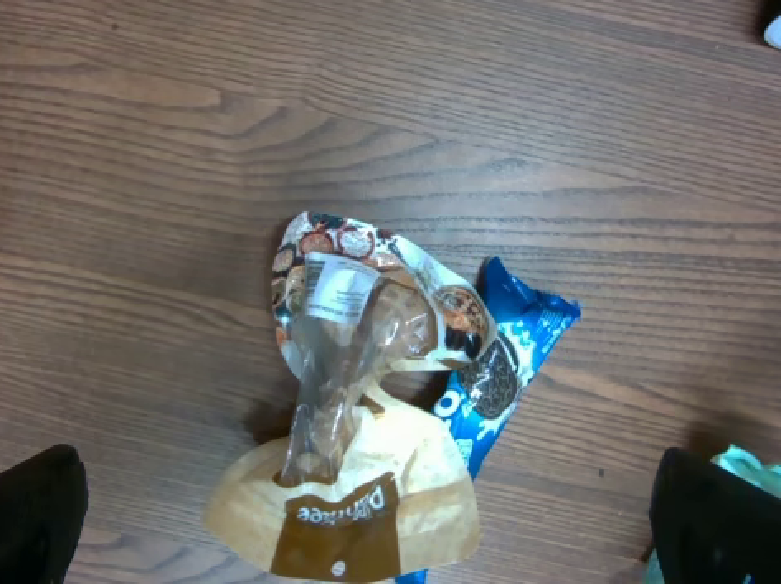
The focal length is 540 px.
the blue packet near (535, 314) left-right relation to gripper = right
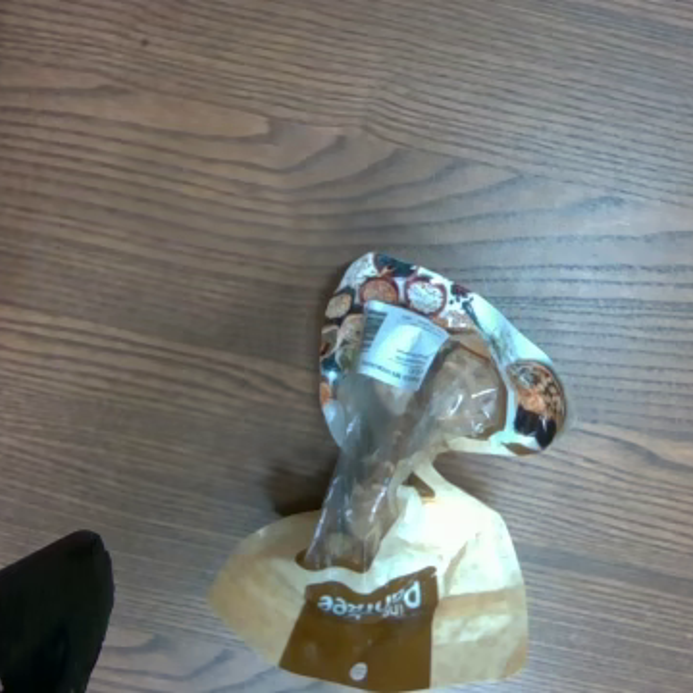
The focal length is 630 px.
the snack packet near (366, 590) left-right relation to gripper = left
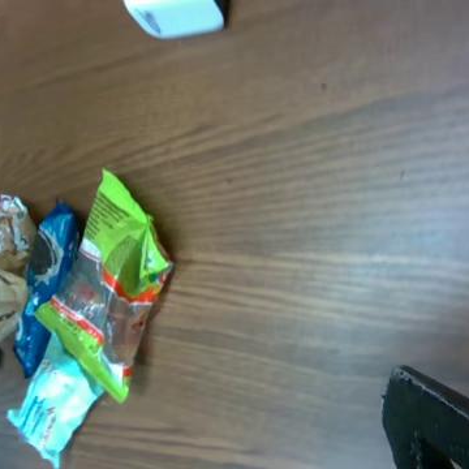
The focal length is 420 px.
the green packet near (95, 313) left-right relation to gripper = left
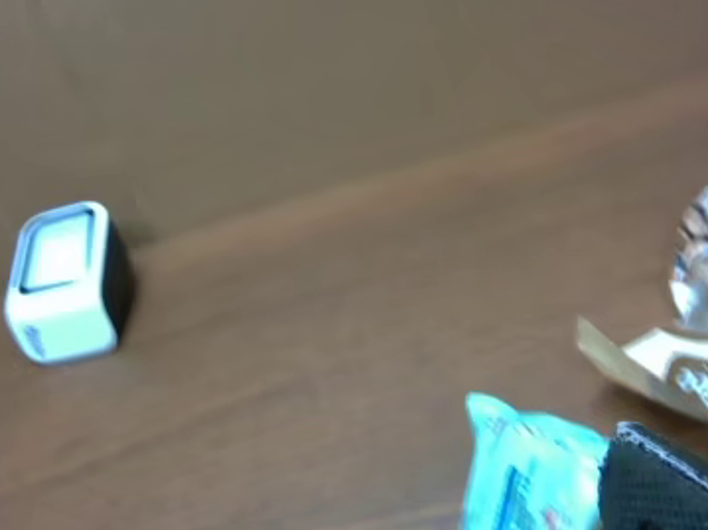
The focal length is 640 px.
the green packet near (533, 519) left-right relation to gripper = right
